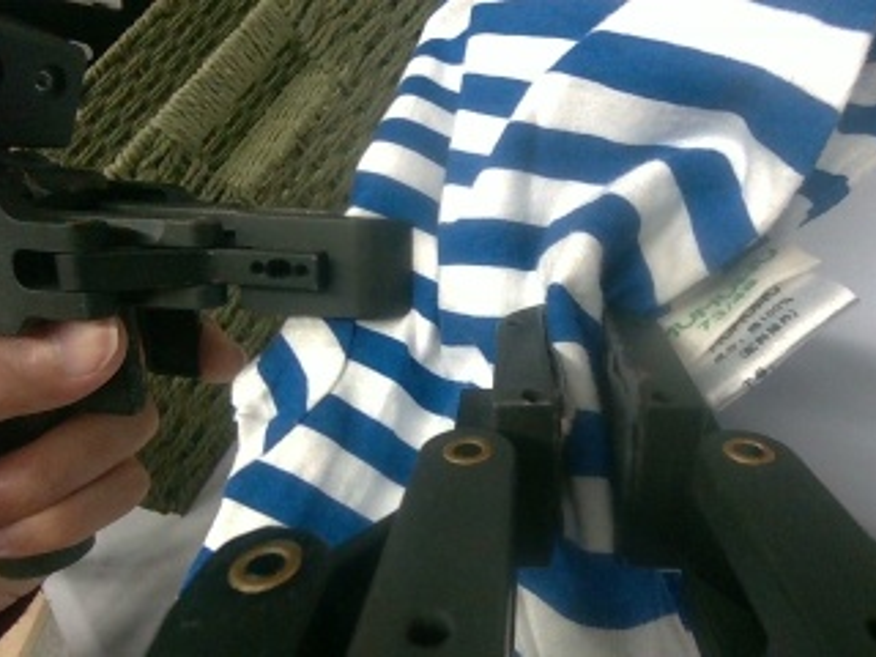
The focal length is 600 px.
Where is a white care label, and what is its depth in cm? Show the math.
Pixel: (754, 310)
Edge pixels: (721, 277), (786, 355)
Size in the image = sqrt((786 - 721)**2 + (355 - 277)**2) = 102 px
Actual size ~ 1.6 cm
Distance from the camera = focal length * actual size / size in the image = 600 * 1.6 / 102 = 9.4 cm
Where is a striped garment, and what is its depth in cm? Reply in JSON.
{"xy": [614, 132], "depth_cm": 9.4}
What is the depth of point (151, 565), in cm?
29.4
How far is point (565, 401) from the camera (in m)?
0.090
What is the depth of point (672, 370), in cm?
8.2
